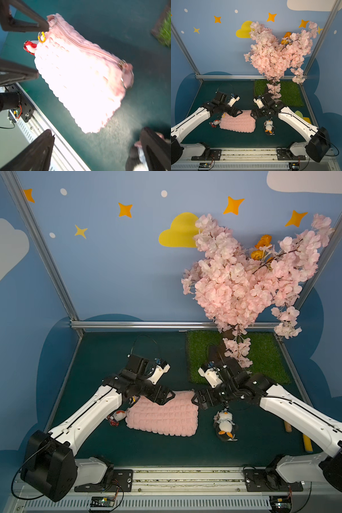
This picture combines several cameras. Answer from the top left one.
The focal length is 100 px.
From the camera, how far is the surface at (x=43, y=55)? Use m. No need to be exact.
~0.26 m
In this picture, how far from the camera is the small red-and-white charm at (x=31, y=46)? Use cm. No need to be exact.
~31 cm
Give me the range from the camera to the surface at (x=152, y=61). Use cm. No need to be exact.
~21 cm
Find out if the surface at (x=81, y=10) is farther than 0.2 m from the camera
yes
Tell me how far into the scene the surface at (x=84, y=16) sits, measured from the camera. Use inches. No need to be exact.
~12 in
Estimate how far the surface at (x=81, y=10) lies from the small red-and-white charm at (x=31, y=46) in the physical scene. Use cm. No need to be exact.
~19 cm
